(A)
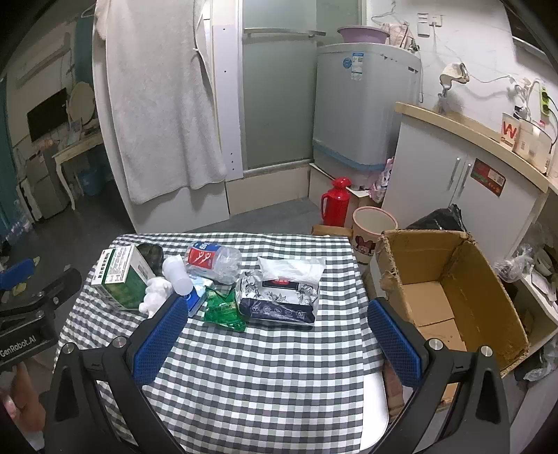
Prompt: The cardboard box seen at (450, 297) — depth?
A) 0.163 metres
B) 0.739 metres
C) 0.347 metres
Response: C

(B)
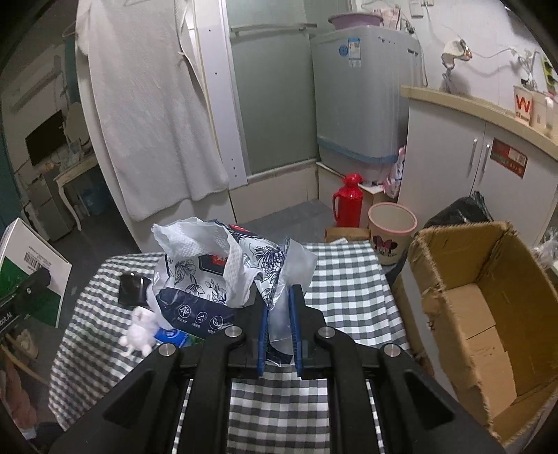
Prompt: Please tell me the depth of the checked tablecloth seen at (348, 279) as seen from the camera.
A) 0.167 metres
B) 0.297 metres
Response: B

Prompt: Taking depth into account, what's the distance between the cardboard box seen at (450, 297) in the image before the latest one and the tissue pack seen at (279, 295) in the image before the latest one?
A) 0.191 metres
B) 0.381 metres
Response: B

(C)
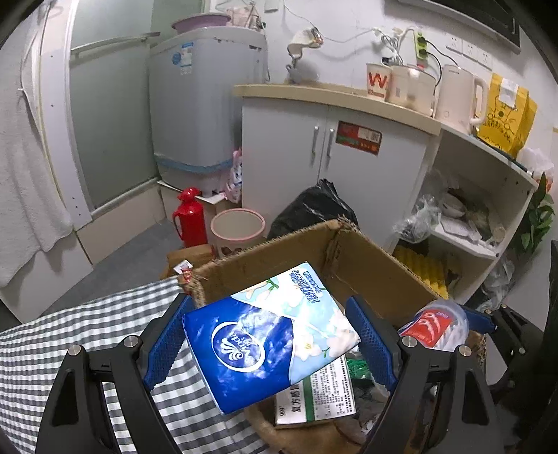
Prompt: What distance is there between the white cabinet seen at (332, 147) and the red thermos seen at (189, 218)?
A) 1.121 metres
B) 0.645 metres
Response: B

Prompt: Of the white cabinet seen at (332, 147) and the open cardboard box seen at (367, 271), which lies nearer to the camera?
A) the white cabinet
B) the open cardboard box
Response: B

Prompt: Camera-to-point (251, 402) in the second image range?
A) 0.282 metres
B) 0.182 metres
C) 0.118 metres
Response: B

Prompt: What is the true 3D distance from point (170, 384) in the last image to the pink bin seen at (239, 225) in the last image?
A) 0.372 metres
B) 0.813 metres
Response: B

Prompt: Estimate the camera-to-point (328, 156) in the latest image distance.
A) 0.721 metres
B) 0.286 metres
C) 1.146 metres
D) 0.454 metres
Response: A

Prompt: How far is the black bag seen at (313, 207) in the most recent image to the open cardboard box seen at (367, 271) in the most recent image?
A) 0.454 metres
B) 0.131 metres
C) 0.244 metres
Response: A

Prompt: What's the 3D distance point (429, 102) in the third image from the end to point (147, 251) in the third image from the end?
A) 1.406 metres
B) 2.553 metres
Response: A

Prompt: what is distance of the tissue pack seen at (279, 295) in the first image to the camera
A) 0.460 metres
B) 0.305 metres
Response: B

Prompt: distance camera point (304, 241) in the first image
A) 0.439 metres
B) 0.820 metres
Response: A

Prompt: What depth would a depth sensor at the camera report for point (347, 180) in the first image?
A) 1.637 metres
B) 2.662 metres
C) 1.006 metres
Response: C

